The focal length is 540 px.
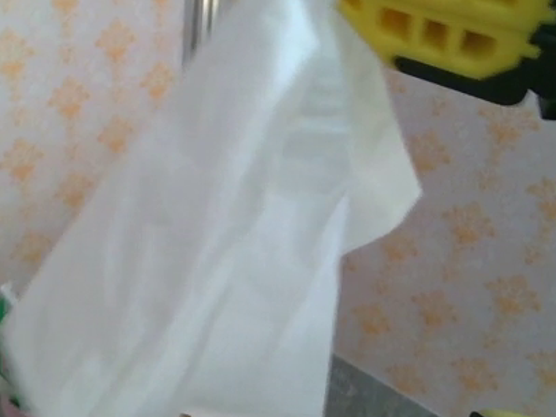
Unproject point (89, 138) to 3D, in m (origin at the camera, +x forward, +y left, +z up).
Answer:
(0.687, 0.247, 0.092)

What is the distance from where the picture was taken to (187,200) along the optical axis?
6.50 inches

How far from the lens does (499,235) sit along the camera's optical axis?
2.038 ft

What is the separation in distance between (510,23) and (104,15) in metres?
0.585

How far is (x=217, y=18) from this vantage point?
0.739 meters

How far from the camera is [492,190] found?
61.0 centimetres

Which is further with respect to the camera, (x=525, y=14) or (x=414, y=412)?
(x=414, y=412)

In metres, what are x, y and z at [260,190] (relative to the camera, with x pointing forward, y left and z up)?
(0.176, 0.006, 0.006)

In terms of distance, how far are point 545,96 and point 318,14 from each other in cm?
6.8

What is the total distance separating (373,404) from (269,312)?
1.755ft

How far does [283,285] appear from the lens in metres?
0.187

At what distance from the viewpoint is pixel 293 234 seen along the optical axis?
19.0cm

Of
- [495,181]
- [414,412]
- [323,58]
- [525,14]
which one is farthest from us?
[414,412]

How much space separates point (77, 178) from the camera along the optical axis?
0.694 m

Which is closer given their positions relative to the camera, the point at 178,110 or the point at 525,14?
the point at 525,14

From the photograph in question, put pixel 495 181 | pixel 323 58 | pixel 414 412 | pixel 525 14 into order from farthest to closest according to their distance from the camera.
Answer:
pixel 414 412 > pixel 495 181 > pixel 323 58 > pixel 525 14

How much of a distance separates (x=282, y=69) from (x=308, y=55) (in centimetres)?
1.0

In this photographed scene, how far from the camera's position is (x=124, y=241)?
0.175 m

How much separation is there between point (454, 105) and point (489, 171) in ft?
0.261

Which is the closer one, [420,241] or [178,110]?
[178,110]

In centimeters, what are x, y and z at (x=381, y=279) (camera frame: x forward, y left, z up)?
(72.7, -13.5, -9.4)

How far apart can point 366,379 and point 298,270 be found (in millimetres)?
558

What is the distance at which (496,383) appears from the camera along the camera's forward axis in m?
0.674
